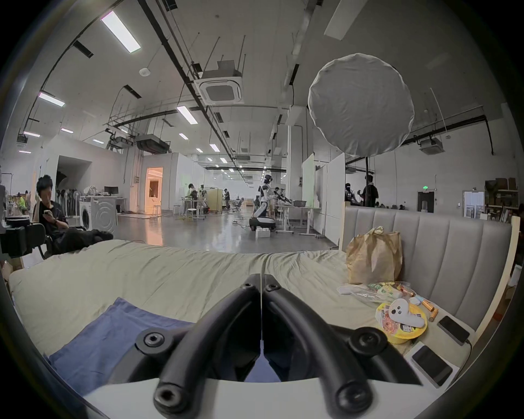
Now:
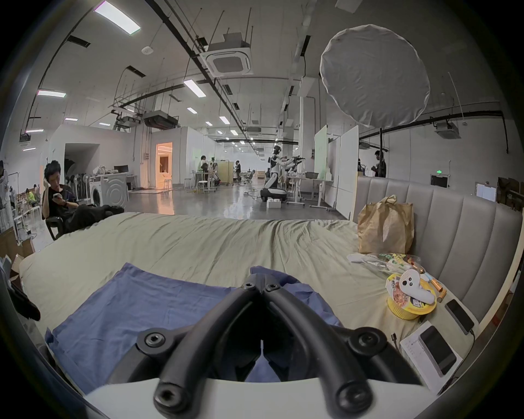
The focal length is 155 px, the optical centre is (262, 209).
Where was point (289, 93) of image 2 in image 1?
[278, 122]
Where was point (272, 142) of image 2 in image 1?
[260, 170]
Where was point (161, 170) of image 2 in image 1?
[151, 195]
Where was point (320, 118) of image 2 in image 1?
[307, 146]
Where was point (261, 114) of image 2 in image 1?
[250, 142]
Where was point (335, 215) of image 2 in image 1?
[324, 242]
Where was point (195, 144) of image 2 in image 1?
[185, 170]
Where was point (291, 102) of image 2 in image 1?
[280, 131]
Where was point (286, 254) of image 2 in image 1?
hidden
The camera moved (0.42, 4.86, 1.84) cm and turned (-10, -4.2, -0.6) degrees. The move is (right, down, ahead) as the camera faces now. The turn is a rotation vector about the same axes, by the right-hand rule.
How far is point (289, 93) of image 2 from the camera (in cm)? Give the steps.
In image 1: (278, 122)
Lens distortion: too large to triangulate
Depth by eye ≈ 537.6 cm
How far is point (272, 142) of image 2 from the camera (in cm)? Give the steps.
In image 1: (260, 170)
Lens distortion: small
Corrected for the turn = (260, 170) rotated by (10, 4.2, 0.6) degrees = (272, 140)
Shift in y = 140 - 142 = -2 px, too small to triangulate
Depth by eye ≈ 669.1 cm
